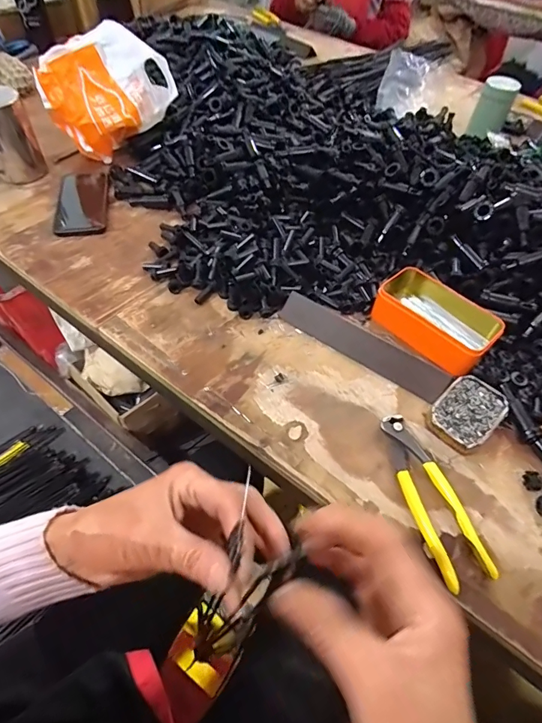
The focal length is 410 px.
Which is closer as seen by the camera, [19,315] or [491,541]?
[491,541]

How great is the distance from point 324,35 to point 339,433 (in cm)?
128.2

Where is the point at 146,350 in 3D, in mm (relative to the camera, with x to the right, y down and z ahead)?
(-150, -13, 492)

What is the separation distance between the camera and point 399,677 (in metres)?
0.187

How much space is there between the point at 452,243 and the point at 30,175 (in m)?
0.681

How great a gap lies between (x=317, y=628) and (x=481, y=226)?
571 millimetres

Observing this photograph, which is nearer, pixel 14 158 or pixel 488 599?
pixel 488 599

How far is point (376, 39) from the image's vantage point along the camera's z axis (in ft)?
4.366

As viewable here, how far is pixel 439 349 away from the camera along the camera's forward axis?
19.38 inches

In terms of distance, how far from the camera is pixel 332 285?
0.556m

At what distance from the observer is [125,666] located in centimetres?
39.0

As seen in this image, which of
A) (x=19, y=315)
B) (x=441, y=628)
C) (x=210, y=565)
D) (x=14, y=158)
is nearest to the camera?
(x=441, y=628)

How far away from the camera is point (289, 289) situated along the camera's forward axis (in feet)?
1.753

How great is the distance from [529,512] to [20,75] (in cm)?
116.4

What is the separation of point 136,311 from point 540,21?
6.858 feet

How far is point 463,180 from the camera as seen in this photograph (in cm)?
60.3

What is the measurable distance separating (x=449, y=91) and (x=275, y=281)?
890 millimetres

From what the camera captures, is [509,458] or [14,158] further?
[14,158]

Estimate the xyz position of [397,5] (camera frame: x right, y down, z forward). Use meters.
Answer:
(0.403, -1.133, 1.302)

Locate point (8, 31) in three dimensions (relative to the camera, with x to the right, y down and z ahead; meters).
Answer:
(-0.590, -0.740, 0.918)

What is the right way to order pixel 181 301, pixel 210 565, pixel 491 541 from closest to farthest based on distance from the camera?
pixel 210 565
pixel 491 541
pixel 181 301

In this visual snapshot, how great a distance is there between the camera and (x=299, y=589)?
0.631 ft

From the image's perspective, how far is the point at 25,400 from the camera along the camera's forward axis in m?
1.241
